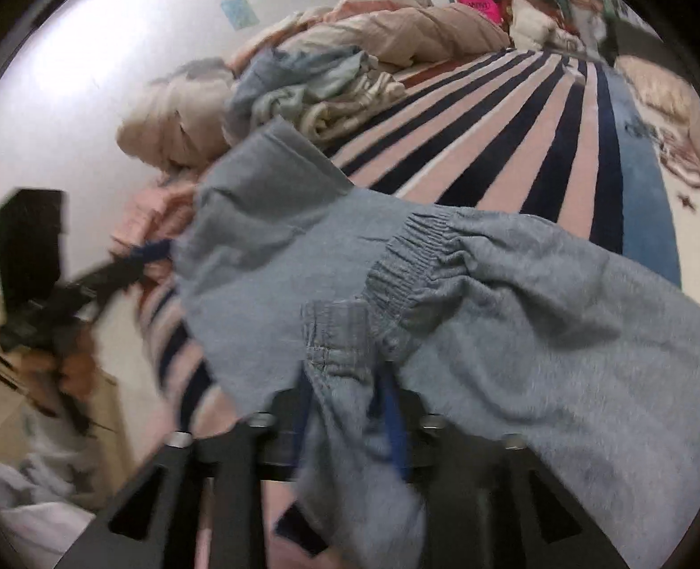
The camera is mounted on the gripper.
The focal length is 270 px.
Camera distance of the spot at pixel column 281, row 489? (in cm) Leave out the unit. 11.5
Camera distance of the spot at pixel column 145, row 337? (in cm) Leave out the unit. 25.6
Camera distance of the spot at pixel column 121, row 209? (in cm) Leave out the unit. 152.4
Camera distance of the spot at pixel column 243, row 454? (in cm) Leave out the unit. 5.9
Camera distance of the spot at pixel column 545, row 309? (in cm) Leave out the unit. 10.3
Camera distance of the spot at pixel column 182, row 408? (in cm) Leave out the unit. 17.7
